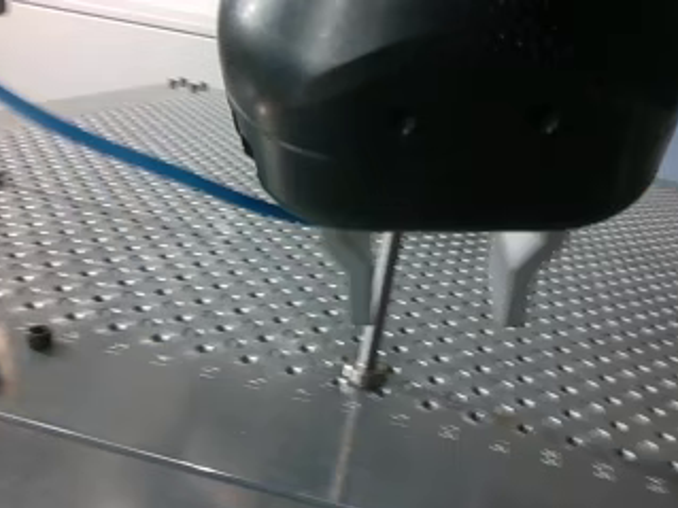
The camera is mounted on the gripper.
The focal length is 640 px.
The photo places pixel column 396, row 324 at a depth of 33cm.
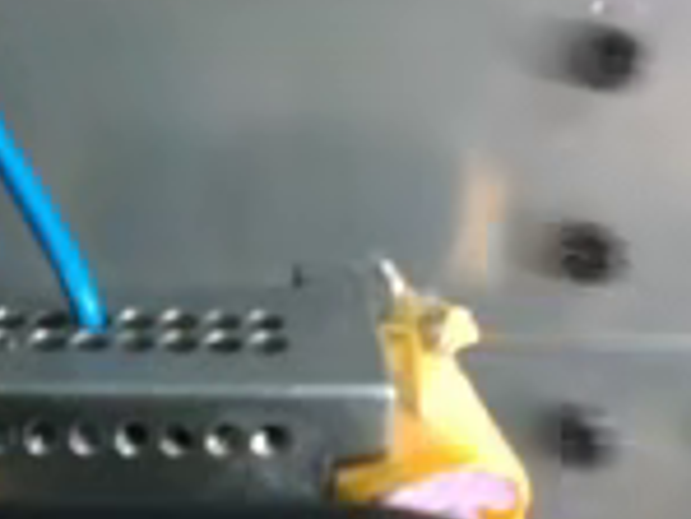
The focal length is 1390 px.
The photo places the grey connector at column 127, row 368 at a depth of 12cm.
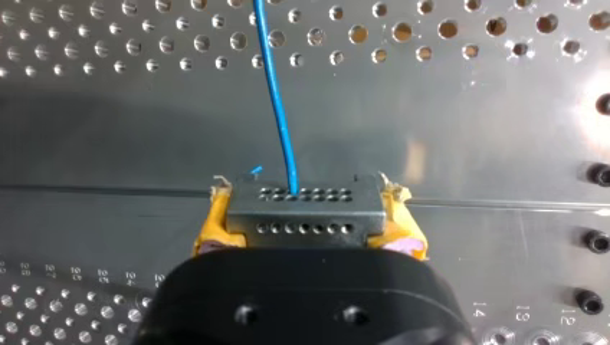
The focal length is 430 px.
The photo places pixel column 153, row 329 at a depth of 7cm.
